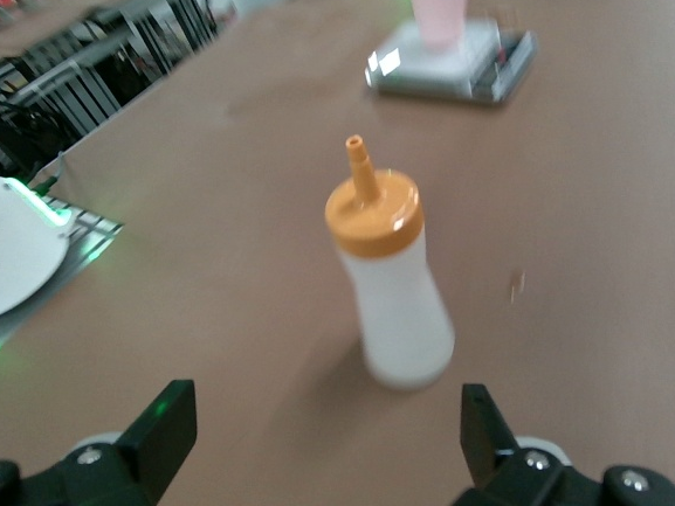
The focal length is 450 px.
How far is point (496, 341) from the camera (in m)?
0.347
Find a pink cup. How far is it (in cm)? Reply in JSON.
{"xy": [438, 1], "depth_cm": 55.3}
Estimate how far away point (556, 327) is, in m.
0.345
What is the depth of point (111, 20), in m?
1.321
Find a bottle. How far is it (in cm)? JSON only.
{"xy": [388, 267], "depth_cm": 24.6}
